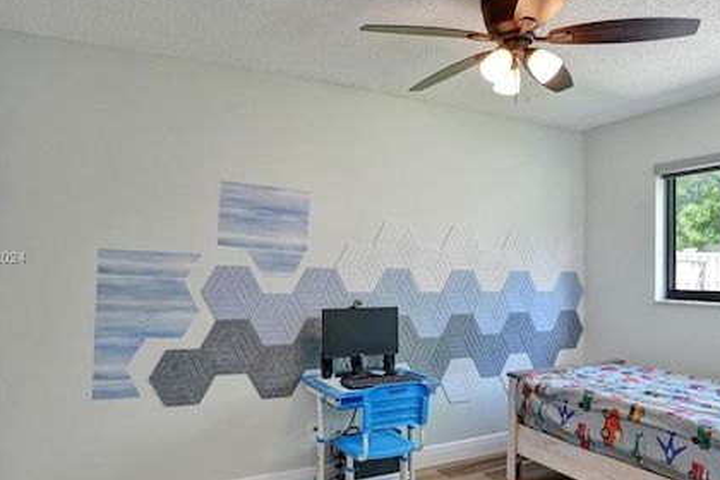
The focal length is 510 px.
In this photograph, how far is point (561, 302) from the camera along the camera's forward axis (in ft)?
13.2

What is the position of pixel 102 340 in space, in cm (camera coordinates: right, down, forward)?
(-131, 51, 255)

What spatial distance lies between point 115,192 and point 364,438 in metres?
1.81

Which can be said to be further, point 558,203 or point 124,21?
point 558,203

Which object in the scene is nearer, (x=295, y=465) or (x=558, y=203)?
(x=295, y=465)

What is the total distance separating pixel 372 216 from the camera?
3.29 meters

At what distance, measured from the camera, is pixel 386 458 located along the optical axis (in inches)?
115

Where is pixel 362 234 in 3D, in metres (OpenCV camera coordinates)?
(0.02, -0.03, 3.25)

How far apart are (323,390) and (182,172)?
141 centimetres

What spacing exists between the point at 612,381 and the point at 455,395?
1.01 m

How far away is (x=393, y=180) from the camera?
3.37 m

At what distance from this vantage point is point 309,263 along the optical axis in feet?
10.1

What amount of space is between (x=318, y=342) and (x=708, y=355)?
2528 millimetres

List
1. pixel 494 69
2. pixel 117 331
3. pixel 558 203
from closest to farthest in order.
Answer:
pixel 494 69 < pixel 117 331 < pixel 558 203

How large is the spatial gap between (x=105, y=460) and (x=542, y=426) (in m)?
2.44

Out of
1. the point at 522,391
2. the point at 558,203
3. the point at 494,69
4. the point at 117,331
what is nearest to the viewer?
the point at 494,69

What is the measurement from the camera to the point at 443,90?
3.29 meters

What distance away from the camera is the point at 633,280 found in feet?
12.4

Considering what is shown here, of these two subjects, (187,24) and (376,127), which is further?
(376,127)

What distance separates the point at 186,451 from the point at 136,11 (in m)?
2.21

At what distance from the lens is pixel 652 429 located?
2.43m

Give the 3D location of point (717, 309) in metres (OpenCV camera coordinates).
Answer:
(2.29, 0.45, 3.26)

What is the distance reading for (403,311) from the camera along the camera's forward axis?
335cm
